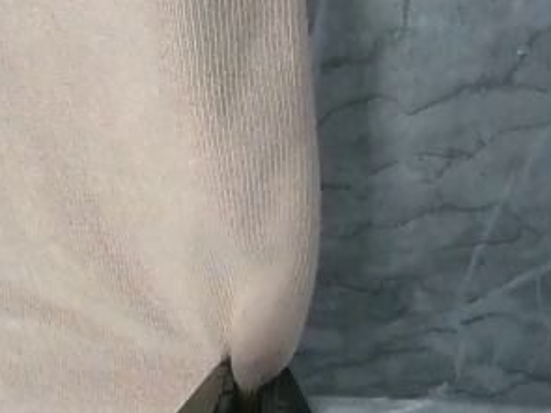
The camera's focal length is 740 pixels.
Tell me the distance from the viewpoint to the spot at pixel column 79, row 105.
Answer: Looks like 12.2cm.
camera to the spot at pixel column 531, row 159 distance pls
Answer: Maybe 10.5cm.
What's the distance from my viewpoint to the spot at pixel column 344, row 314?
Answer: The spot at pixel column 344, row 314 sits about 13.3cm away.
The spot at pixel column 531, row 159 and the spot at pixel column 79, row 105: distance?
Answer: roughly 7.1cm
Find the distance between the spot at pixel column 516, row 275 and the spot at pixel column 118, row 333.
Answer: approx 7.9cm
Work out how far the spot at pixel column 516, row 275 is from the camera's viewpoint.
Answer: Looks like 11.7cm.
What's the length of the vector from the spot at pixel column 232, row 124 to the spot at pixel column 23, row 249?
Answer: Somewhere around 5.5cm.
